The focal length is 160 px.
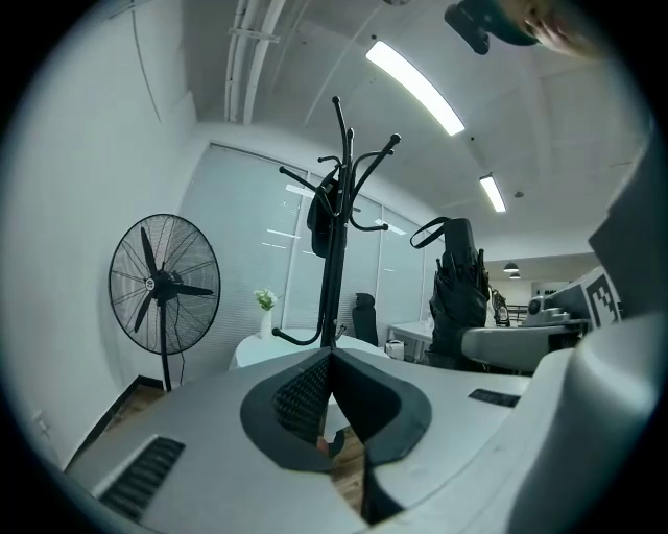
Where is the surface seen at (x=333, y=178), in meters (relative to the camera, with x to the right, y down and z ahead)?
(-0.003, -0.278, 0.458)

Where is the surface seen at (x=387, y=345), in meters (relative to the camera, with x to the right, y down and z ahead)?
(0.577, 0.857, 1.553)

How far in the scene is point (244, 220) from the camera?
1293 millimetres

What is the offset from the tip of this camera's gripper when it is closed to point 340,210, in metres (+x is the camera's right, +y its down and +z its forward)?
(0.009, -0.205, 0.296)

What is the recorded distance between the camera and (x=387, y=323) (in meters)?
2.07

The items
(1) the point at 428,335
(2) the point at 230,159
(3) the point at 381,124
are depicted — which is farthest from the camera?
(3) the point at 381,124

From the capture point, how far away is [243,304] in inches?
48.77

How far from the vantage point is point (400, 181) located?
247.3cm

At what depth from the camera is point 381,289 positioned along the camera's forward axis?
203.9 cm

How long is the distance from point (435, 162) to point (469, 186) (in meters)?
1.04

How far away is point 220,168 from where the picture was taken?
118.4 centimetres

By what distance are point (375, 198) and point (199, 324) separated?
228.8 centimetres

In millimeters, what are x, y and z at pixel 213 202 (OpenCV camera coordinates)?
(-1088, -578, 1157)

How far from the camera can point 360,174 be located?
2.02m

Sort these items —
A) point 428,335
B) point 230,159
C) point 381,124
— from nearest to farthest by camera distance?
point 230,159 → point 428,335 → point 381,124

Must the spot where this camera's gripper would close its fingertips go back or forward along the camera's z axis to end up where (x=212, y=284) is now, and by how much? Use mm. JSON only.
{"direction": "forward", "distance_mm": 603}

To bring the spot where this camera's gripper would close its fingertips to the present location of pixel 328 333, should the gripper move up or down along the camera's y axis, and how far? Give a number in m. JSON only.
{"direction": "down", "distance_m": 0.111}

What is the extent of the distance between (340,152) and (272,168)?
99.4cm

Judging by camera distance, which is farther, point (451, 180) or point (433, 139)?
point (451, 180)

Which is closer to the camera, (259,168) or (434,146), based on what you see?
(259,168)

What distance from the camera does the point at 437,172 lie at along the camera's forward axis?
2458 mm

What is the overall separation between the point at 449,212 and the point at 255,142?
414.1 centimetres

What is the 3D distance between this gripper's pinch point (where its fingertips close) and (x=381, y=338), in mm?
2207

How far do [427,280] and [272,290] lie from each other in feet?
8.58

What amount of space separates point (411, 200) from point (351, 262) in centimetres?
186.8

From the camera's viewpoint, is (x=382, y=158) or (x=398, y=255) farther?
(x=398, y=255)

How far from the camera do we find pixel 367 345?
1.22 m
